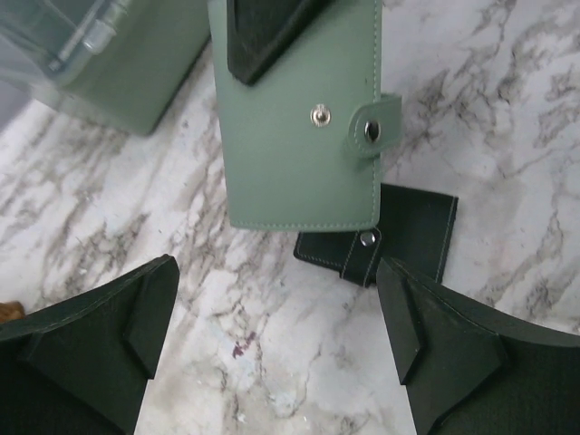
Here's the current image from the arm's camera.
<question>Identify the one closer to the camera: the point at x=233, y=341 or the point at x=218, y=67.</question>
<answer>the point at x=218, y=67</answer>
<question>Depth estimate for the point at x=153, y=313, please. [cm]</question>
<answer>12.4 cm</answer>
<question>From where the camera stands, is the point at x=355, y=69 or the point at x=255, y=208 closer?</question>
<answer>the point at x=355, y=69</answer>
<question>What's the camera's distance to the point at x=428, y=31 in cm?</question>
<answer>32.4 cm</answer>
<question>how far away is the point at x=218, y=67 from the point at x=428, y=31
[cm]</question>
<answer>25.1 cm</answer>
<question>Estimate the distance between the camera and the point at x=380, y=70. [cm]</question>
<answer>14.9 cm</answer>
